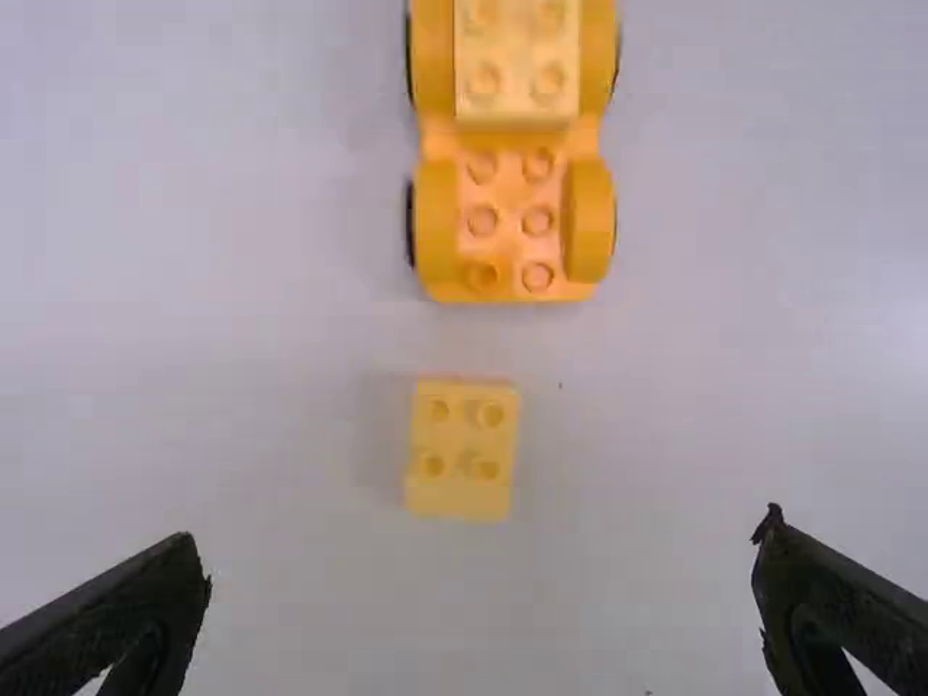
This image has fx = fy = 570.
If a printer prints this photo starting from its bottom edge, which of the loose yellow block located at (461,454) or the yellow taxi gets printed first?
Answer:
the loose yellow block
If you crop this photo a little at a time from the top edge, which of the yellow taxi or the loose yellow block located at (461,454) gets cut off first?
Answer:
the yellow taxi
